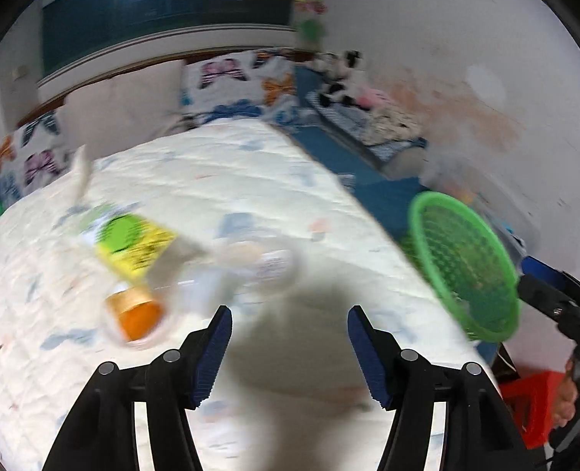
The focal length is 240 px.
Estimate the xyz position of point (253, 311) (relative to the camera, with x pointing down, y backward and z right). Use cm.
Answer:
(6.6, -19.8, -3.2)

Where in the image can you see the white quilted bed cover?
[250, 173]

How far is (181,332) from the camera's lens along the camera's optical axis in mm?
175

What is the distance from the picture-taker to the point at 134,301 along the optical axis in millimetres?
160

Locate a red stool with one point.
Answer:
(531, 404)

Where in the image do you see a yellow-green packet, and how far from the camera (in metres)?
(135, 242), 0.159 metres

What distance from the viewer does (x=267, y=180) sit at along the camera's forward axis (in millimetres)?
327

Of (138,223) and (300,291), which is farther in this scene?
(300,291)

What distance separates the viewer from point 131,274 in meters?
0.143

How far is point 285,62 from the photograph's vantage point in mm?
925

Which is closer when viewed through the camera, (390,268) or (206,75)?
(390,268)

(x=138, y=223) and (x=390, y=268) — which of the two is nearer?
(x=138, y=223)

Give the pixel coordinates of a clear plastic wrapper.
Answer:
(270, 264)

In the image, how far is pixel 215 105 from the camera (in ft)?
2.879

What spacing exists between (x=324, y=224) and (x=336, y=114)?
1.028 meters

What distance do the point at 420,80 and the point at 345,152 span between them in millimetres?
537

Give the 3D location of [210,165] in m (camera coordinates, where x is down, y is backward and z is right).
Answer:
(-0.109, -0.343, -0.122)

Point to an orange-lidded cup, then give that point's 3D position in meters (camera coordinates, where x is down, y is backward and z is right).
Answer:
[137,315], at (0.063, -0.153, -0.122)

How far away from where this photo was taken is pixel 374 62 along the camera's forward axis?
3.145 feet

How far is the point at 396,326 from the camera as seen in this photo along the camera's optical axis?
0.199 m

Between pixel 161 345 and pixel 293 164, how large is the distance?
30.7 centimetres

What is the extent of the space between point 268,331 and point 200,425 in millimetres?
100
